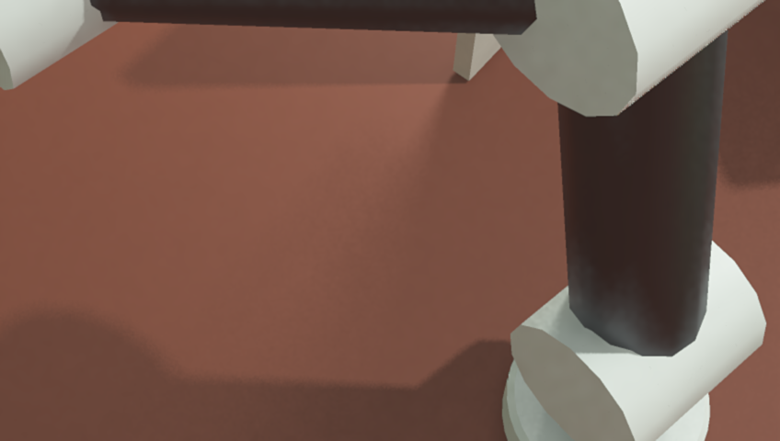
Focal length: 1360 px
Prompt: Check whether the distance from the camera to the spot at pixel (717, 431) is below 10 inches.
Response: no

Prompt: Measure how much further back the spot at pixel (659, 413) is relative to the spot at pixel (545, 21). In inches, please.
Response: 6.9

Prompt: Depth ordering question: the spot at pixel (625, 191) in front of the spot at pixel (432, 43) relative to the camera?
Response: yes

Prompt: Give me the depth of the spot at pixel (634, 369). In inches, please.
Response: 26.5

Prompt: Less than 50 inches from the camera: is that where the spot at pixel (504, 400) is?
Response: yes

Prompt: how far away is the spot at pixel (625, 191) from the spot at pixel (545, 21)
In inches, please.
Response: 4.1

